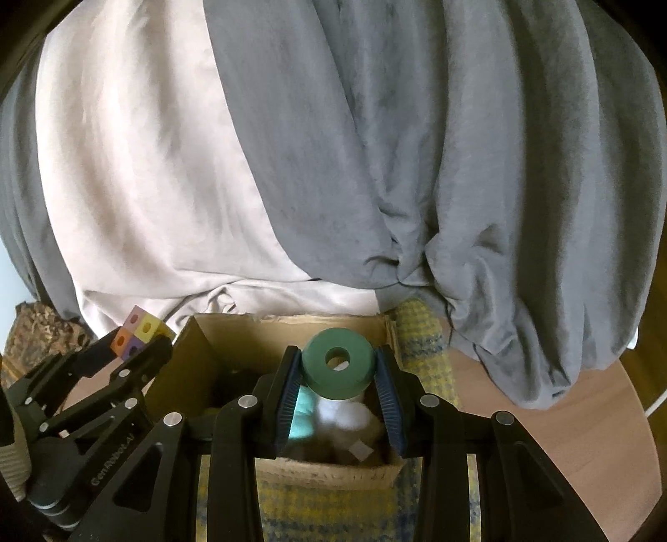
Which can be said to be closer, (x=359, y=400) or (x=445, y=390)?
(x=359, y=400)

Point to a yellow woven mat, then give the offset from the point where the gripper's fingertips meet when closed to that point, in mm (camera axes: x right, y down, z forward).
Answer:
(430, 355), offset (146, 73, 253)

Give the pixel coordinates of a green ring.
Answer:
[338, 363]

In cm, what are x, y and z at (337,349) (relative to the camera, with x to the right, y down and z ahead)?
(0.0, 3.0, 11.8)

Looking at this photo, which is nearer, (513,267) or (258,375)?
(258,375)

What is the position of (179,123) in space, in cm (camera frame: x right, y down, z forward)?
(-21.8, -22.6, 25.2)

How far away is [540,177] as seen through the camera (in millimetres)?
248

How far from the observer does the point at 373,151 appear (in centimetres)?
26.8

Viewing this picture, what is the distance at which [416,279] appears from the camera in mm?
422

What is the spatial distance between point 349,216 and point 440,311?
26.4 centimetres

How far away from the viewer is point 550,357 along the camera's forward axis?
268 millimetres

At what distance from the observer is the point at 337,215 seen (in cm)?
31.3

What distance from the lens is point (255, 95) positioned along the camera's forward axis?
0.239 metres

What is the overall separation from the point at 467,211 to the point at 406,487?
0.321 m

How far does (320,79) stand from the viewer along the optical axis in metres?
0.198

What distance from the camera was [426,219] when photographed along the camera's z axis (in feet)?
1.125

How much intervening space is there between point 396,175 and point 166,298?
16.99 inches

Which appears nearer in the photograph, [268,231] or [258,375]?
[258,375]

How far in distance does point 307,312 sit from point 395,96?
14.45 inches
